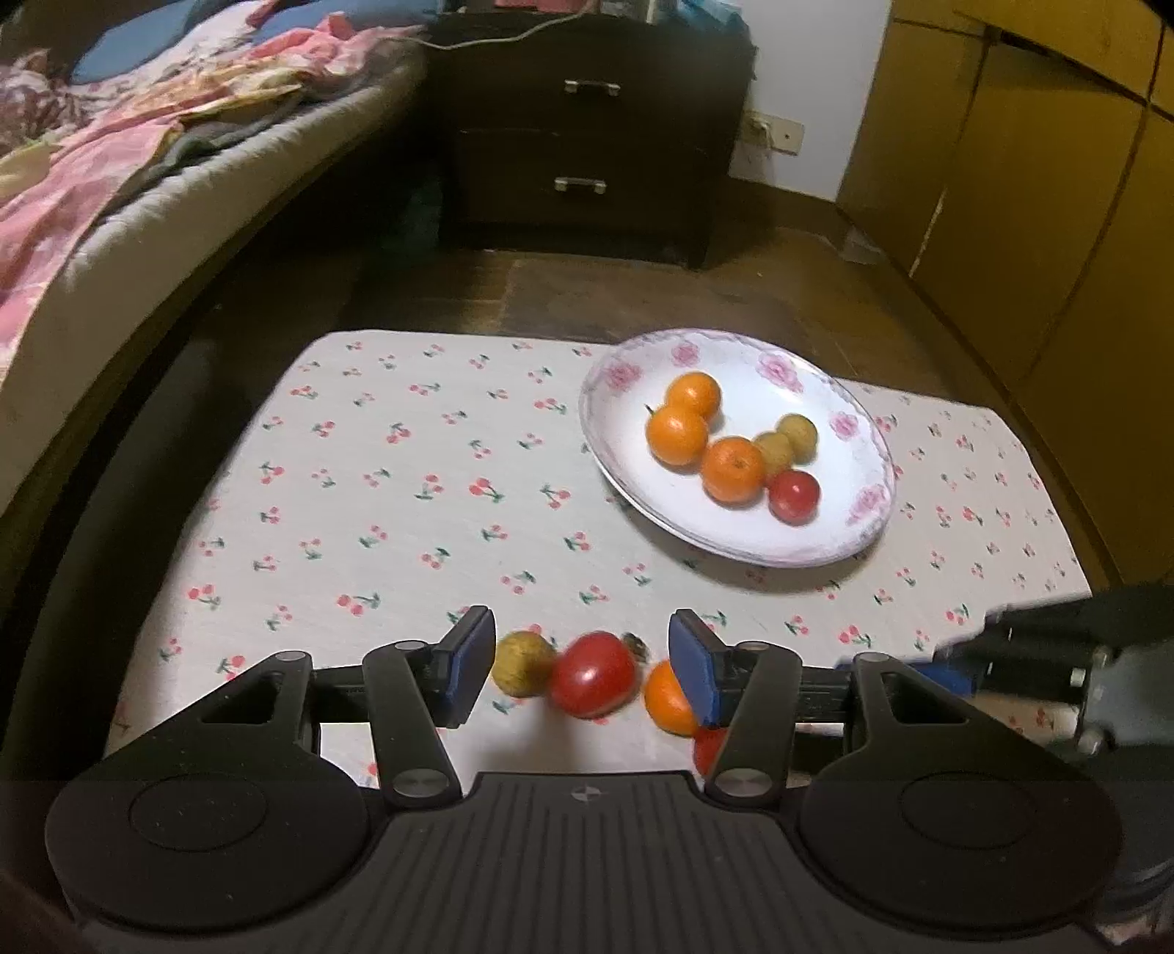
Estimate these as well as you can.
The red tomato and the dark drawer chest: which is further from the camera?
dark drawer chest
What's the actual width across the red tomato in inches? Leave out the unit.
1.4
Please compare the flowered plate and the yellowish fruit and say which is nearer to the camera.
yellowish fruit
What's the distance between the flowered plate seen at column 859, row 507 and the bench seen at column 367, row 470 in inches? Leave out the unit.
10.7
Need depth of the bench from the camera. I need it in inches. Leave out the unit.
11.1
